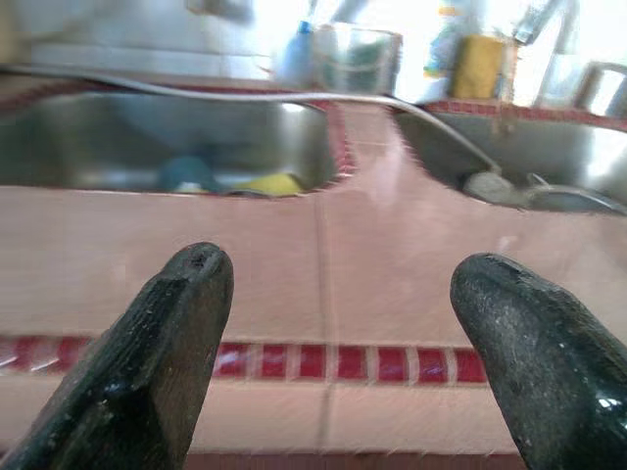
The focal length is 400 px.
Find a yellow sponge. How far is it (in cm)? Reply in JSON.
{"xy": [279, 183], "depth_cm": 61.8}
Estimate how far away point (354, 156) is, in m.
0.402
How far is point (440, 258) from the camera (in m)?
0.259
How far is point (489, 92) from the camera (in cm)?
64.4
